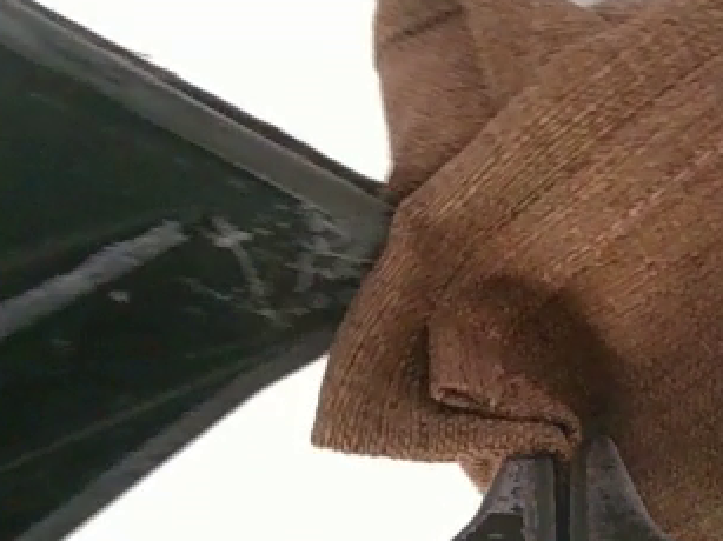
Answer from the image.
Q: How far back from the lens is the spot at pixel 523,408?
Options: 7.3 centimetres | 12.7 centimetres
A: 12.7 centimetres
Q: Looking at this photo, what's the depth of the spot at pixel 662,351?
Options: 23.0 centimetres | 41.1 centimetres | 12.9 centimetres | 73.5 centimetres
A: 12.9 centimetres
Q: Determine whether the spot at pixel 455,210 or the spot at pixel 217,78 is closer to the camera.
Options: the spot at pixel 217,78 | the spot at pixel 455,210
A: the spot at pixel 455,210
Q: Does the gap between the lens and the spot at pixel 601,48 exceed 5 centimetres?
Options: No | Yes
A: Yes
Q: How far apart, point to point, are the spot at pixel 248,304 and the spot at pixel 455,210?
Options: 11.8 centimetres | 2.7 centimetres | 5.7 centimetres
A: 2.7 centimetres
